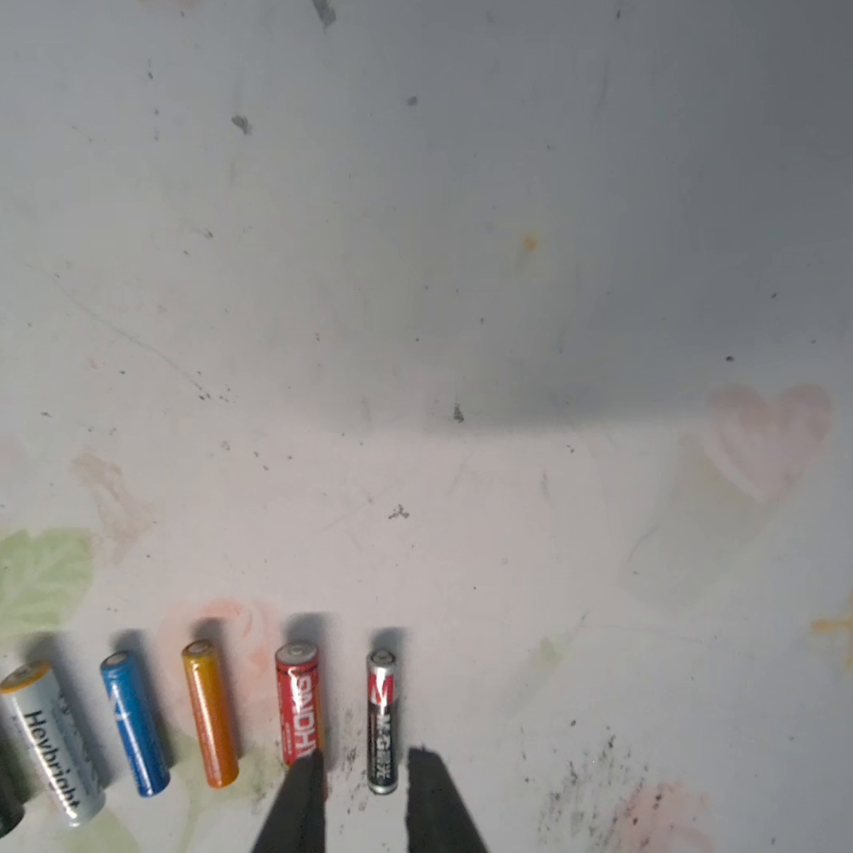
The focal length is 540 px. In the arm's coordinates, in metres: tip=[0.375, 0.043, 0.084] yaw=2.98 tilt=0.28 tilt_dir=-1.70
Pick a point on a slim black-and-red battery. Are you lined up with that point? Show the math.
Slim black-and-red battery: pixel (380, 663)
Where the gripper would land: (353, 593)
Gap right in the picture ≈ 0.008 m
Gap up in the picture ≈ -0.018 m
Picture right, in the arm's axes = (cos(yaw), sin(yaw)) = (cos(2.98), sin(2.98)) = (-0.987, 0.161)
Picture up, in the arm's axes = (-sin(yaw), cos(yaw)) = (-0.161, -0.987)
Move = gap right × picture right + gap up × picture up = 0.008 × (-0.987, 0.161) + (-0.018) × (-0.161, -0.987) = (-0.005, 0.019) m
Target = tip + move = (0.375, 0.043) + (-0.005, 0.019) = (0.370, 0.062) m
Distance to move = √((-0.005)² + 0.019²) = 0.01965 m
Lined up (within 0.02 m)? 0.01965 < 0.02, so yes
